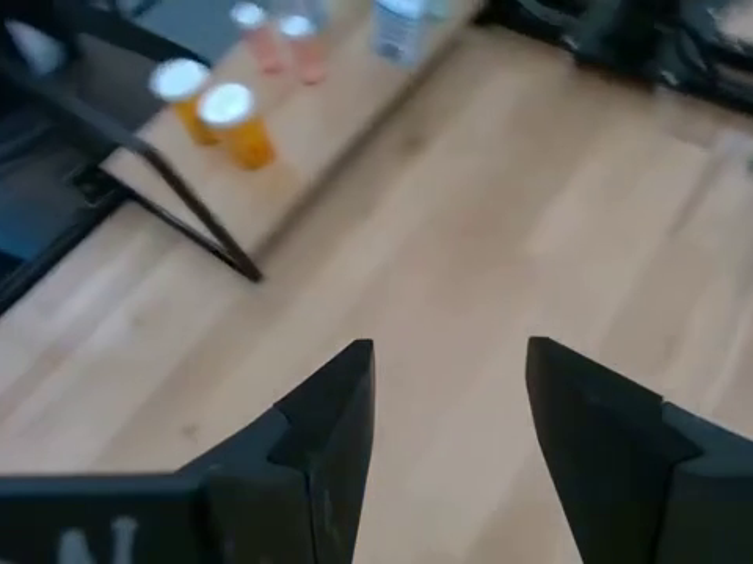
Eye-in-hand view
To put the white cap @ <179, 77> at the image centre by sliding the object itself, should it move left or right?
Right
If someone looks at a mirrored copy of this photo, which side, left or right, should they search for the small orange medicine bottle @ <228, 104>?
Right
